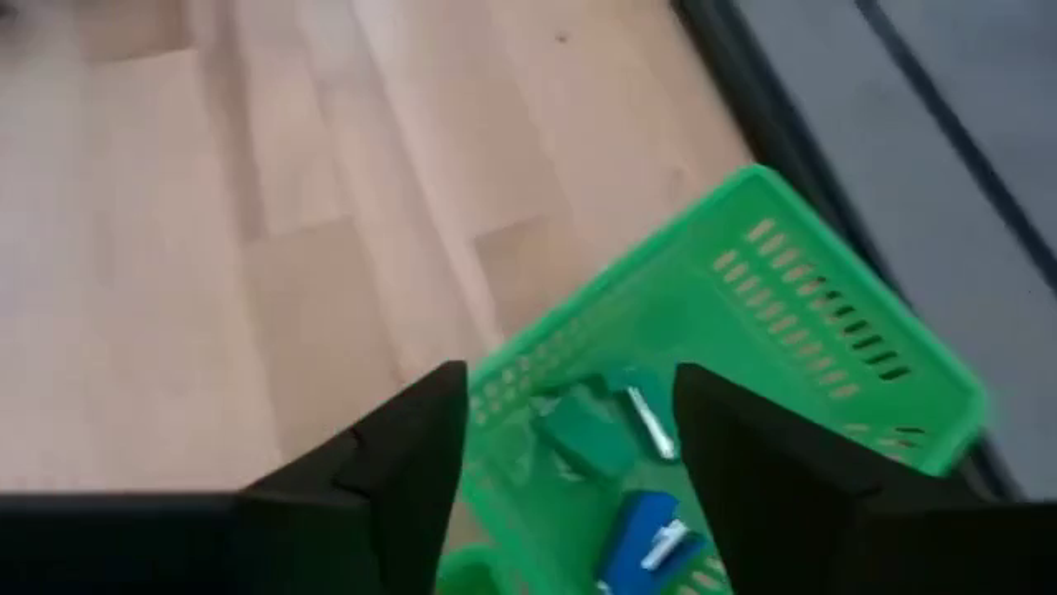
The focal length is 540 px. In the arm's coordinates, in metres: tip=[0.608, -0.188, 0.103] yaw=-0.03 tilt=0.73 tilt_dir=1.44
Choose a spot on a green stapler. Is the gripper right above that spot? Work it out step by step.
Green stapler: pixel (588, 433)
Where the gripper would land: (531, 442)
Gap right in the picture ≈ 0.020 m
Gap up in the picture ≈ 0.002 m
Picture right, in the arm's axes = (cos(yaw), sin(yaw)) = (cos(-0.03), sin(-0.03)) = (1.000, -0.030)
Picture up, in the arm's axes = (-sin(yaw), cos(yaw)) = (0.030, 1.000)
Move = gap right × picture right + gap up × picture up = 0.020 × (1.000, -0.030) + 0.002 × (0.030, 1.000) = (0.020, 0.001) m
Goal = tip + move = (0.608, -0.188) + (0.020, 0.001) = (0.628, -0.187) m
Length of the move = √(0.020² + 0.001²) = 0.02002 m
Lined up (within 0.02 m)? 0.02002 ≥ 0.02, so no
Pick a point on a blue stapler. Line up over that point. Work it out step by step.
Blue stapler: pixel (641, 537)
Where the gripper would land: (531, 442)
Gap right in the picture ≈ 0.038 m
Gap up in the picture ≈ -0.034 m
Picture right, in the arm's axes = (cos(yaw), sin(yaw)) = (cos(-0.03), sin(-0.03)) = (1.000, -0.030)
Picture up, in the arm's axes = (-sin(yaw), cos(yaw)) = (0.030, 1.000)
Move = gap right × picture right + gap up × picture up = 0.038 × (1.000, -0.030) + (-0.034) × (0.030, 1.000) = (0.037, -0.035) m
Goal = tip + move = (0.608, -0.188) + (0.037, -0.035) = (0.645, -0.223) m
Length of the move = √(0.037² + (-0.035)²) = 0.051 m
Lined up before moving (within 0.02 m)? 0.051 ≥ 0.02, so no
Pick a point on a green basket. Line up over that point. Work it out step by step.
Green basket: pixel (793, 248)
Where the gripper would land: (531, 442)
Gap right in the picture ≈ 0.093 m
Gap up in the picture ≈ 0.066 m
Picture right, in the arm's axes = (cos(yaw), sin(yaw)) = (cos(-0.03), sin(-0.03)) = (1.000, -0.030)
Picture up, in the arm's axes = (-sin(yaw), cos(yaw)) = (0.030, 1.000)
Move = gap right × picture right + gap up × picture up = 0.093 × (1.000, -0.030) + 0.066 × (0.030, 1.000) = (0.095, 0.063) m
Goal = tip + move = (0.608, -0.188) + (0.095, 0.063) = (0.703, -0.125) m
Length of the move = √(0.095² + 0.063²) = 0.114 m
Lined up before moving (within 0.02 m)? 0.114 ≥ 0.02, so no
